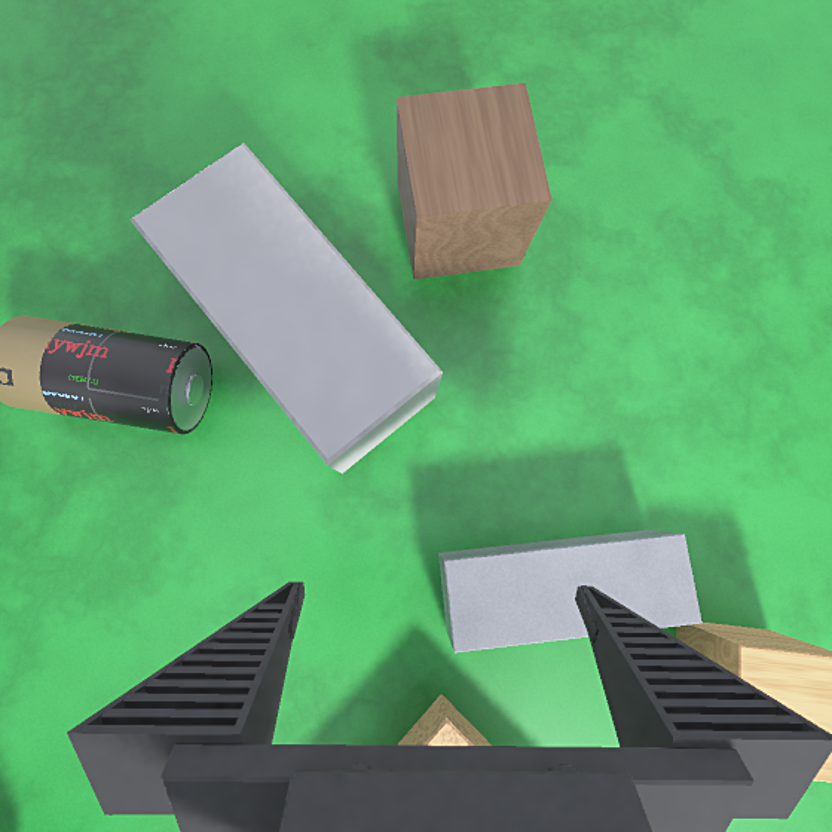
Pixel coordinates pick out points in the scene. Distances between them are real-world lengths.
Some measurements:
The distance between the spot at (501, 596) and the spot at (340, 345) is 95 millimeters.
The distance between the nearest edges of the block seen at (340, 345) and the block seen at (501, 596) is 46 millimeters.
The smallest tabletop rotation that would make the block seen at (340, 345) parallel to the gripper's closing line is 49 degrees.
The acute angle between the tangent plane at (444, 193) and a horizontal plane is 0 degrees.
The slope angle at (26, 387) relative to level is 39 degrees.
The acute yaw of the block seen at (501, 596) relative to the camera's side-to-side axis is 6 degrees.
